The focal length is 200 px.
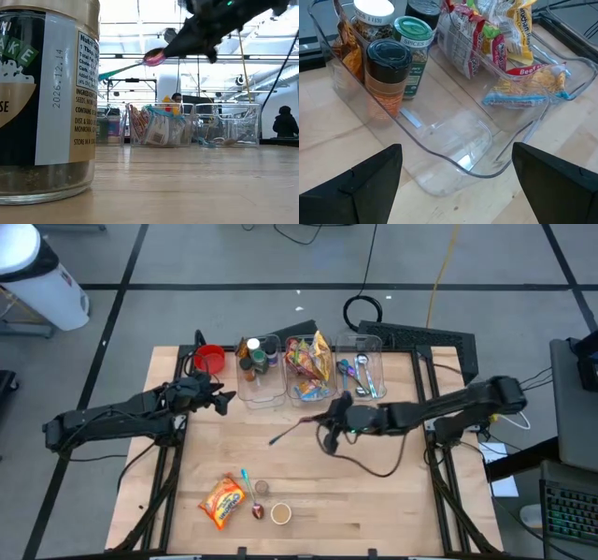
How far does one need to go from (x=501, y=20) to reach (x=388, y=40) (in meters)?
0.230

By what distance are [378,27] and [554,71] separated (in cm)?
24.9

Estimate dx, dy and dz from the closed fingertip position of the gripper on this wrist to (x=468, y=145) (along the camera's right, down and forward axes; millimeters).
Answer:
(25, 28, 187)

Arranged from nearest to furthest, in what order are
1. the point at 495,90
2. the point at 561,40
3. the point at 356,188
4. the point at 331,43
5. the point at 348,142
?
the point at 356,188 < the point at 331,43 < the point at 348,142 < the point at 495,90 < the point at 561,40

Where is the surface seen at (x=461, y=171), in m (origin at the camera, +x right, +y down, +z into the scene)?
(0.017, 0.076, 0.259)

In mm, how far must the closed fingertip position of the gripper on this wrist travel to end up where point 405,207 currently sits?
148

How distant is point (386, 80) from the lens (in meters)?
0.194

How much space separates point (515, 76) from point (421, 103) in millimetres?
165

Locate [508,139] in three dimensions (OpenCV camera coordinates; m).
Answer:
(0.097, 0.044, 0.332)

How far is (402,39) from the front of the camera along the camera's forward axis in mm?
216

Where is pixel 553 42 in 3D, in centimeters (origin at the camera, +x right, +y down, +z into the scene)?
(31.6, -21.2, 62.5)

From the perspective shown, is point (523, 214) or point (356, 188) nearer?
point (356, 188)

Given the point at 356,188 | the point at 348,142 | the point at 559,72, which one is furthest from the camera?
the point at 559,72

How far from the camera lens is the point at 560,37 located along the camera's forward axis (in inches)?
25.53

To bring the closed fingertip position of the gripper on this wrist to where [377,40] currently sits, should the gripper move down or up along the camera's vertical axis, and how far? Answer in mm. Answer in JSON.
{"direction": "up", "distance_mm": 90}

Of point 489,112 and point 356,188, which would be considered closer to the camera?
point 356,188

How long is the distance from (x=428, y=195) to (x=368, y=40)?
197 mm

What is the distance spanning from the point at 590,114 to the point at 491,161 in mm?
306

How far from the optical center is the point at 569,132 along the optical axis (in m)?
0.393

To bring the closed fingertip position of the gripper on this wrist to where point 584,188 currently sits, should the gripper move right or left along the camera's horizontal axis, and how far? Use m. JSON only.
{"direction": "right", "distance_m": 0.036}

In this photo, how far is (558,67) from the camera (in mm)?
304

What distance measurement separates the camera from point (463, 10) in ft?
0.978

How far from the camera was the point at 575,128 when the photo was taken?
0.407 meters

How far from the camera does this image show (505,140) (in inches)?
12.85

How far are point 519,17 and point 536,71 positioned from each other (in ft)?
0.344

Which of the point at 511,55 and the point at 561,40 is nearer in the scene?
the point at 511,55

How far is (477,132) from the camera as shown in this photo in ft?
1.043
